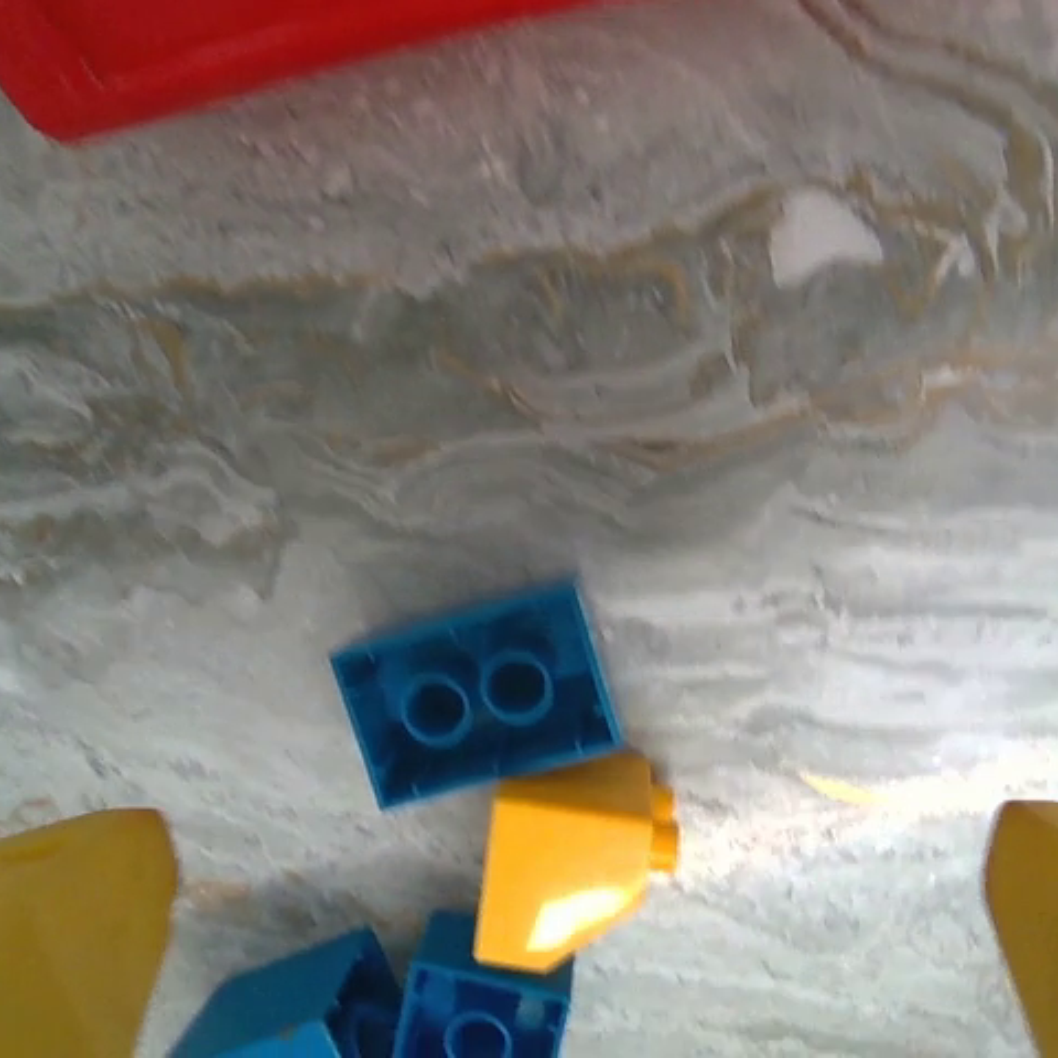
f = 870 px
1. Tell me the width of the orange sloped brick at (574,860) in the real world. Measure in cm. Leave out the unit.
3.5
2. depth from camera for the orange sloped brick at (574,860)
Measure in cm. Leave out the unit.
15.3
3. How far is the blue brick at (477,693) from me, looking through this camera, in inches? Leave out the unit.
6.7
